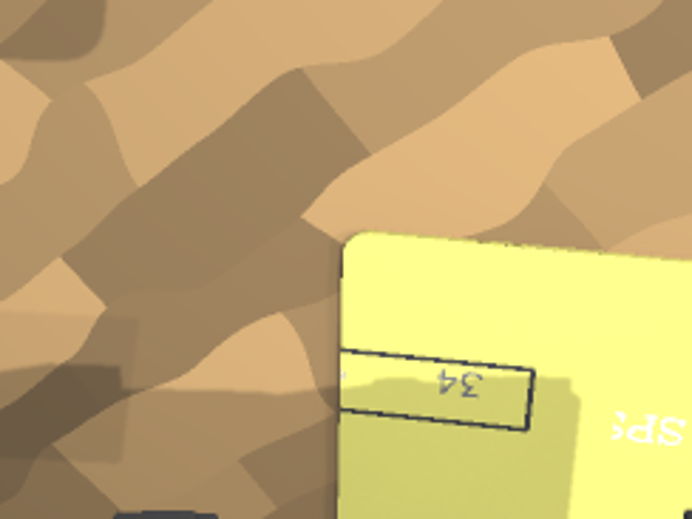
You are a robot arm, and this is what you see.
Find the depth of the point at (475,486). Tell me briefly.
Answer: Close to 139 millimetres.
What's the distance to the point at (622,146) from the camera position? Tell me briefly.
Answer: Around 115 millimetres.
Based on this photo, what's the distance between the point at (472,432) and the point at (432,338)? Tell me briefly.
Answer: Close to 14 millimetres.
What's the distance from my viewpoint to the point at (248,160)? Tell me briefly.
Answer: Somewhere near 124 millimetres.
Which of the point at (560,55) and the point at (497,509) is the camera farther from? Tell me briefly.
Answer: It would be the point at (497,509).
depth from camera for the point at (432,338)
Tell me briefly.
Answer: That's 130 millimetres.
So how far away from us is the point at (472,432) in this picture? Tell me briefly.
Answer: About 135 millimetres.
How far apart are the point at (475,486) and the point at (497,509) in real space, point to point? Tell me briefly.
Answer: Estimated: 5 millimetres.
